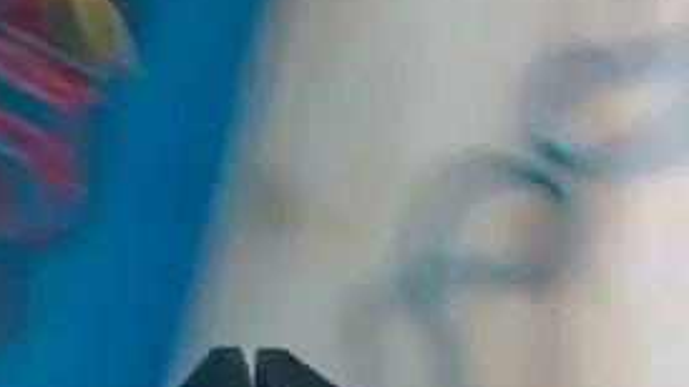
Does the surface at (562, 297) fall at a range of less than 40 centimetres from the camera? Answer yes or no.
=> yes
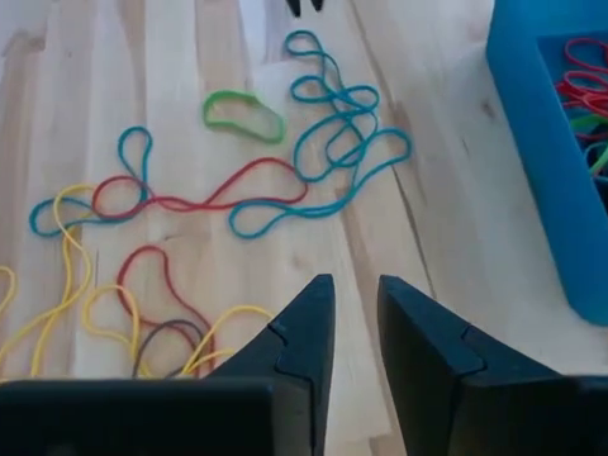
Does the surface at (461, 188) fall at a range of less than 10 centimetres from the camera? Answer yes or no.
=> no
